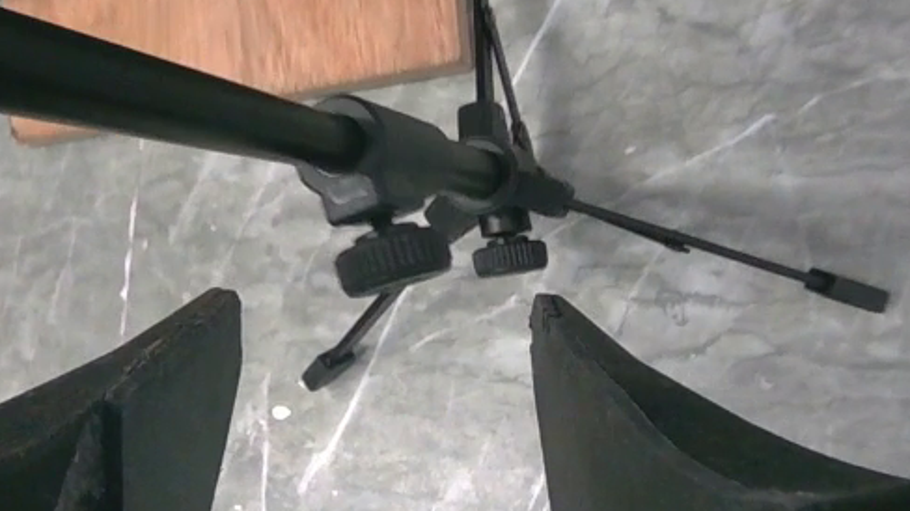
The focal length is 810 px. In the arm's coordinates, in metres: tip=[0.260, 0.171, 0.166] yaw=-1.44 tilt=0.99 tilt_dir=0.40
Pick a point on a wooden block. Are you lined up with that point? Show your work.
Wooden block: pixel (308, 4)
Going straight down, the gripper lands at: (384, 306)
Offset right in the picture ~ -0.094 m
Offset up in the picture ~ 0.107 m
Picture right, in the arm's axes = (cos(yaw), sin(yaw)) = (cos(-1.44), sin(-1.44)) = (0.130, -0.991)
Picture up, in the arm's axes = (-sin(yaw), cos(yaw)) = (0.991, 0.130)
Move = offset right * picture right + offset up * picture up = -0.094 * (0.130, -0.991) + 0.107 * (0.991, 0.130) = (0.094, 0.107) m
Target = tip + move = (0.260, 0.171) + (0.094, 0.107) = (0.354, 0.278) m
Distance to move = sqrt(0.094**2 + 0.107**2) = 0.142 m
Lined up (within 0.02 m)? 0.142 >= 0.02, so no
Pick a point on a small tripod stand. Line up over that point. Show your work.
Small tripod stand: pixel (511, 254)
Going straight down, the gripper lands at: (384, 306)
Offset right in the picture ~ -0.001 m
Offset up in the picture ~ 0.010 m
Picture right, in the arm's axes = (cos(yaw), sin(yaw)) = (cos(-1.44), sin(-1.44)) = (0.130, -0.991)
Picture up, in the arm's axes = (-sin(yaw), cos(yaw)) = (0.991, 0.130)
Move = offset right * picture right + offset up * picture up = -0.001 * (0.130, -0.991) + 0.010 * (0.991, 0.130) = (0.010, 0.002) m
Target = tip + move = (0.260, 0.171) + (0.010, 0.002) = (0.270, 0.173) m
Distance to move = sqrt(0.010**2 + 0.002**2) = 0.010 m
Lined up to begin with (within 0.02 m)? 0.010 < 0.02, so yes
